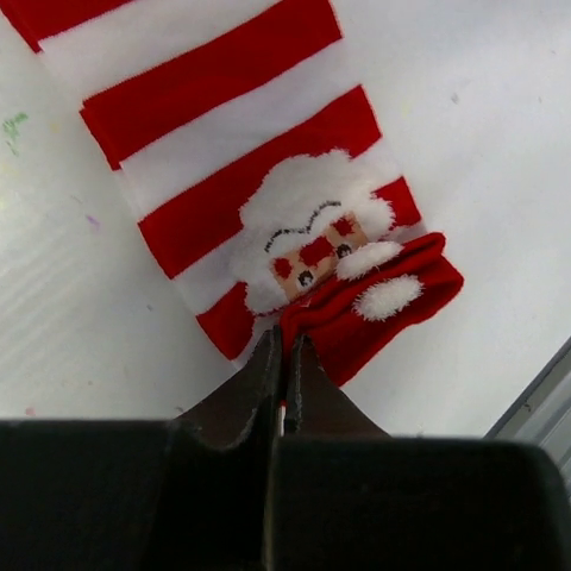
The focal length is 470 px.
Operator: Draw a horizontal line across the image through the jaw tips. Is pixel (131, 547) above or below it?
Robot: Below
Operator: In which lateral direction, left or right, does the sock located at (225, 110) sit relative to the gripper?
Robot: Left
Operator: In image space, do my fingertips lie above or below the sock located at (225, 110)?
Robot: Below
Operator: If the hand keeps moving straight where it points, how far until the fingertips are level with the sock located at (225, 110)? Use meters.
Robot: Roughly 0.046 m
